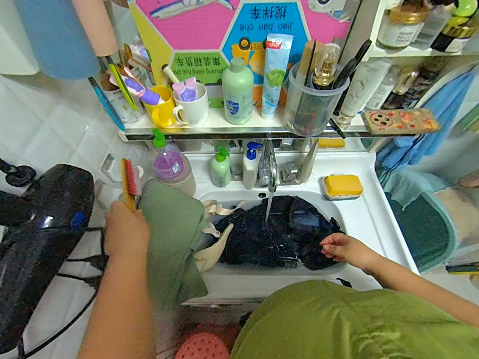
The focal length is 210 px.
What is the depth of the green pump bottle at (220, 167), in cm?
68.4
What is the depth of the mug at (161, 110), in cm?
50.9
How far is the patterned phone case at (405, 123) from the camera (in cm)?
51.9
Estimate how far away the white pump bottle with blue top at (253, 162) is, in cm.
68.0
